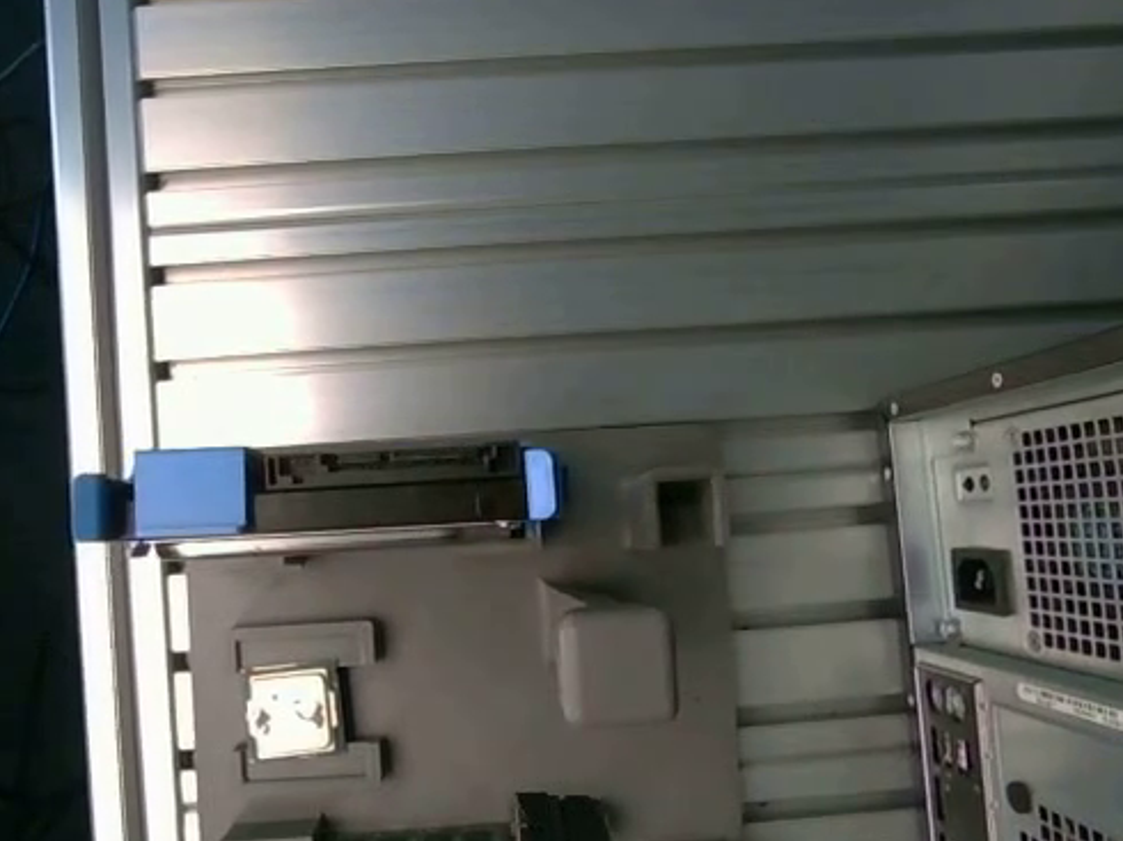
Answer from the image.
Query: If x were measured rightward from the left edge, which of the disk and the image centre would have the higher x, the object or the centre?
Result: The centre.
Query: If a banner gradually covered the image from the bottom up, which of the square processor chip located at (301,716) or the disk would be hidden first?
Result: The square processor chip.
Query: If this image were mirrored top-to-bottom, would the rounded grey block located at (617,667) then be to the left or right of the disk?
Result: Right.
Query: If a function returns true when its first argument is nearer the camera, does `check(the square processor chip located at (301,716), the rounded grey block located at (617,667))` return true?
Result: No.
